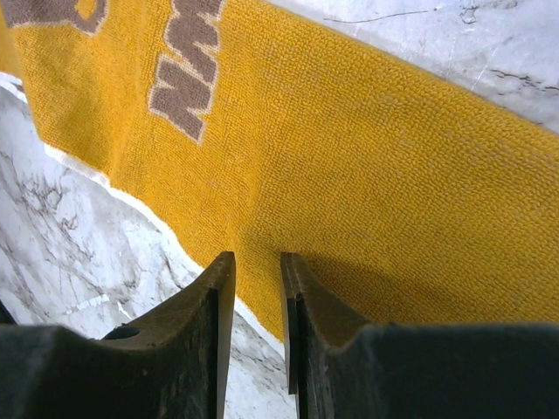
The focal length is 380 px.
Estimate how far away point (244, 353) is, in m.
0.196
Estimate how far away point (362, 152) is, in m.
0.128
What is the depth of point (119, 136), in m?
0.213
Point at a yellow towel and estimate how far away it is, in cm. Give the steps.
Location: (295, 146)
Edges: (256, 315), (370, 47)
Size in the image = √((370 - 256)² + (315 - 47)²) = 291 px
Physical size ≈ 11.7 cm
Depth = focal length × physical size / size in the image = 380 × 11.7 / 291 = 15.3 cm
